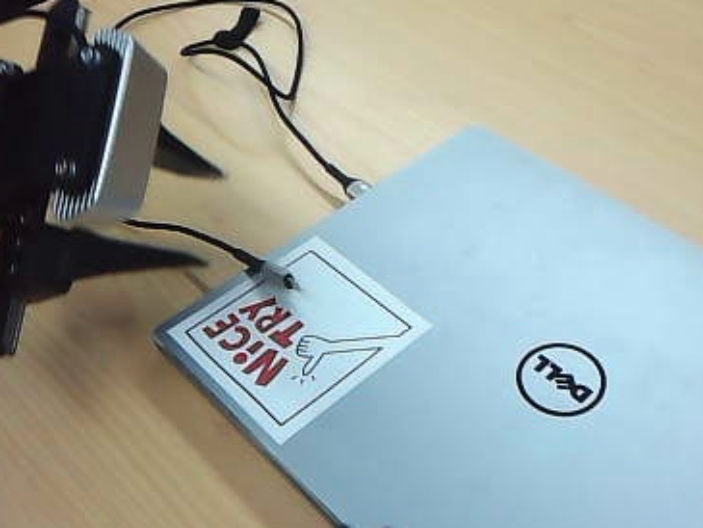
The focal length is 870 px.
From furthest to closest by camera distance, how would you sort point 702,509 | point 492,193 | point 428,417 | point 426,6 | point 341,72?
point 426,6, point 341,72, point 492,193, point 428,417, point 702,509

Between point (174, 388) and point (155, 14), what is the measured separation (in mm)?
366

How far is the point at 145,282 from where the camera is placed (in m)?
0.488

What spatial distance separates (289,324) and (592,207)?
0.174 meters

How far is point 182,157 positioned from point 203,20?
0.271m

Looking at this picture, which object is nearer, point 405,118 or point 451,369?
point 451,369

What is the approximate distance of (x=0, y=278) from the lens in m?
0.391

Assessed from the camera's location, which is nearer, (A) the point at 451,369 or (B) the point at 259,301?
(A) the point at 451,369

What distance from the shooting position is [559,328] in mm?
408

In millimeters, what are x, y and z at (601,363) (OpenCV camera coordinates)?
(114, 45, 391)

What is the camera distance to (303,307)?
1.422 feet

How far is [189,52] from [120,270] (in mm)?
274

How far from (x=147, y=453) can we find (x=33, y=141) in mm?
147

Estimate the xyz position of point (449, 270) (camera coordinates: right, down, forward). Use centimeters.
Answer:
(5.0, 0.4, 44.2)

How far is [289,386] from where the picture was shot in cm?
40.2

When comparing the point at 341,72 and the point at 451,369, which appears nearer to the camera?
the point at 451,369

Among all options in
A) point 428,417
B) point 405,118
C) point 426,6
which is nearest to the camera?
point 428,417

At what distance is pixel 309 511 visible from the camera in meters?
0.380

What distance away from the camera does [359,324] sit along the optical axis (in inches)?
16.62

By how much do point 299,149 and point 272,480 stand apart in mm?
234

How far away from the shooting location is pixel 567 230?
45.3 centimetres

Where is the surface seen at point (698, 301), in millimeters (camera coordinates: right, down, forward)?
(168, 19, 410)

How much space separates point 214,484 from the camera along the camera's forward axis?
1.294 ft
